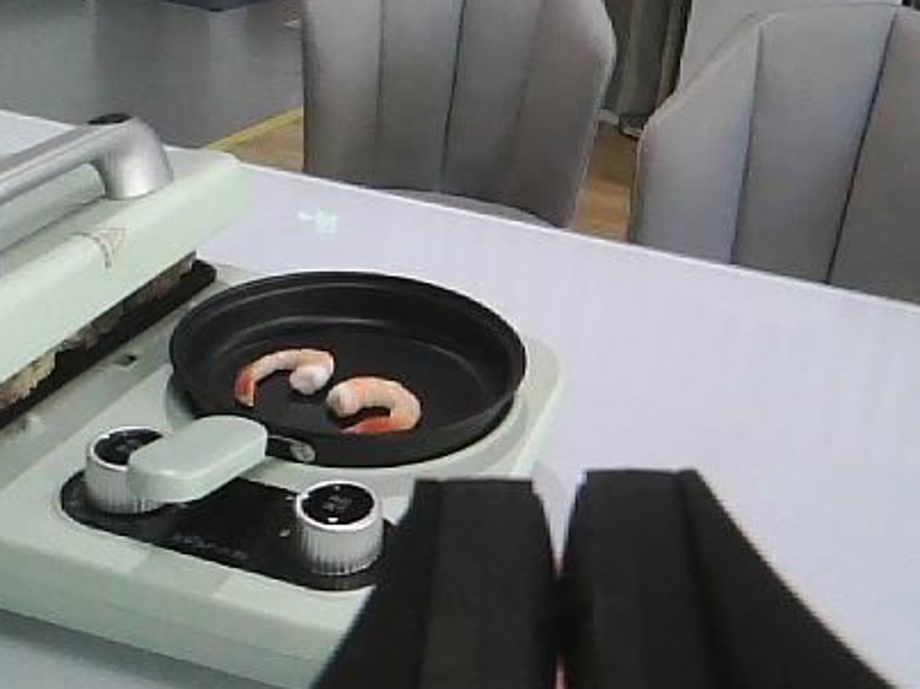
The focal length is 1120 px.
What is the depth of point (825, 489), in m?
0.613
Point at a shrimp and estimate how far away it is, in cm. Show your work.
Position in the image: (364, 393)
Edges: (327, 404), (418, 404)
Apparent size = 418 - 327 = 91 px
Actual size ≈ 4.1 cm
Depth = focal length · actual size / apparent size = 1120 · 4.1 / 91 = 50.5 cm
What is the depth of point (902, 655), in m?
0.493
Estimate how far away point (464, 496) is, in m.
0.108
